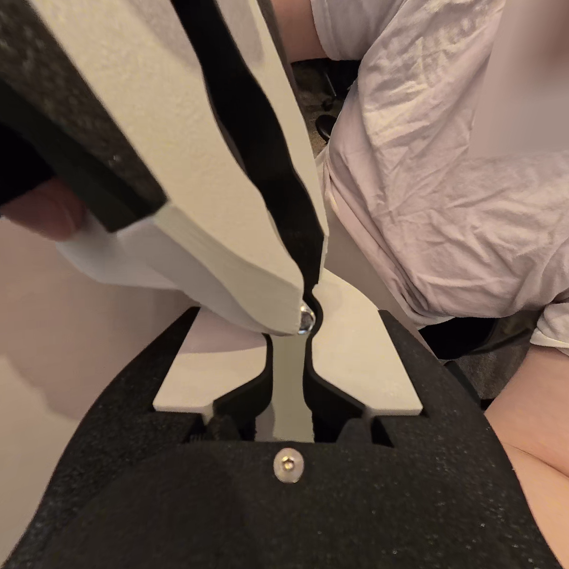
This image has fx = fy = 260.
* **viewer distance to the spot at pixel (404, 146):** 27 cm
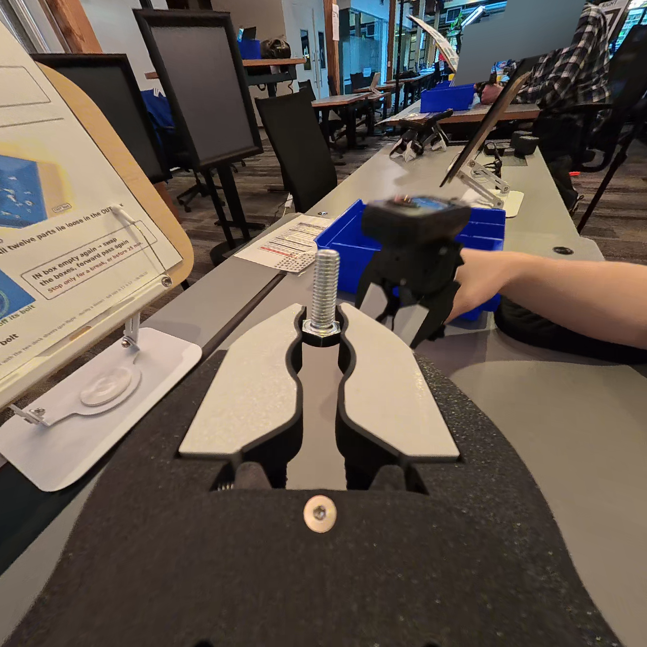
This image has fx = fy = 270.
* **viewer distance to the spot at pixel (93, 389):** 37 cm
